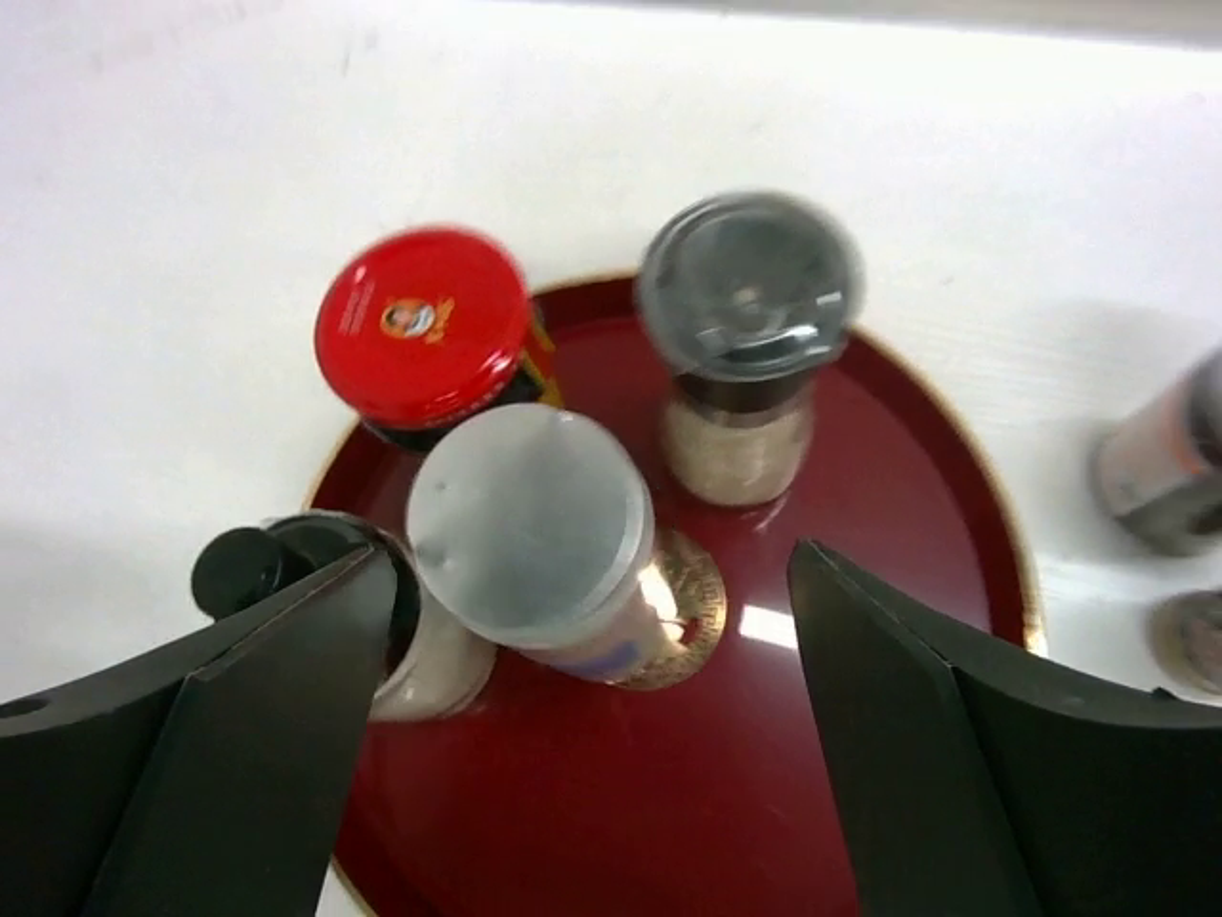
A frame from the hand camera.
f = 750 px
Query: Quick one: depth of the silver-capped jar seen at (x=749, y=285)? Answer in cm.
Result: 21.4 cm
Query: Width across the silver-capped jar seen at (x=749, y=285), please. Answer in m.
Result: 0.051 m
